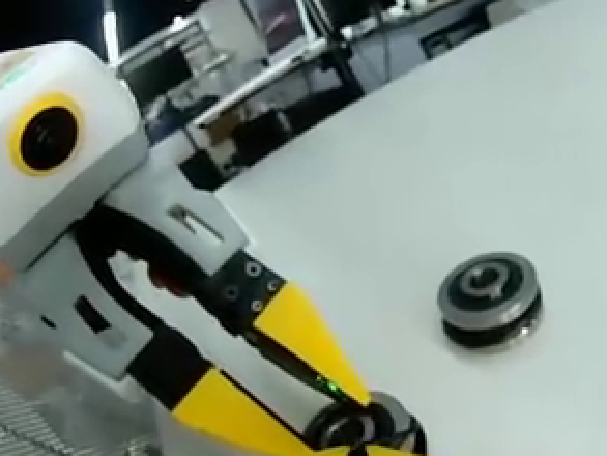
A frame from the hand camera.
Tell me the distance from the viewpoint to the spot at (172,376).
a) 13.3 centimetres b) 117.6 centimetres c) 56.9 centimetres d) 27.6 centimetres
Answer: a
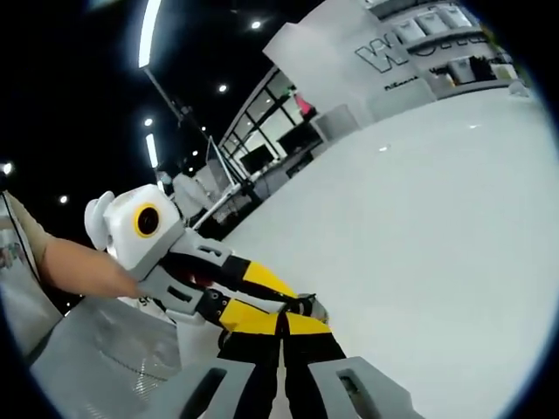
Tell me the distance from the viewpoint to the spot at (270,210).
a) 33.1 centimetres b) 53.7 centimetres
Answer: b
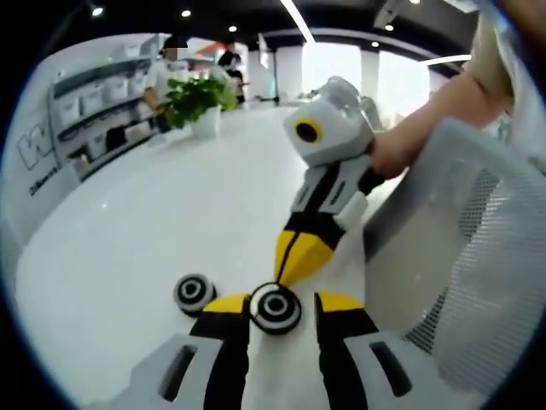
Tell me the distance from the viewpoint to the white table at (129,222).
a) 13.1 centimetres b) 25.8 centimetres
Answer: b
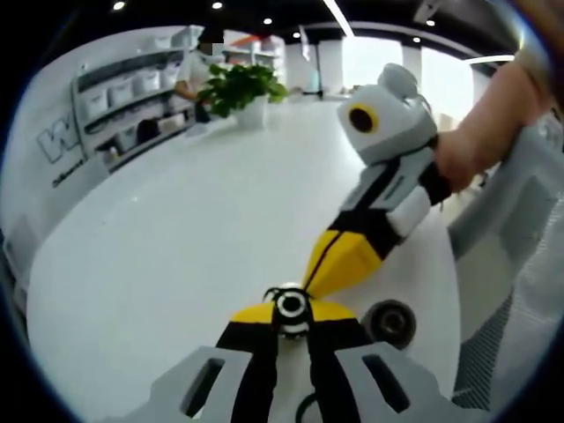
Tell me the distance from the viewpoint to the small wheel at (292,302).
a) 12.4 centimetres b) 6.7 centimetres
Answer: a
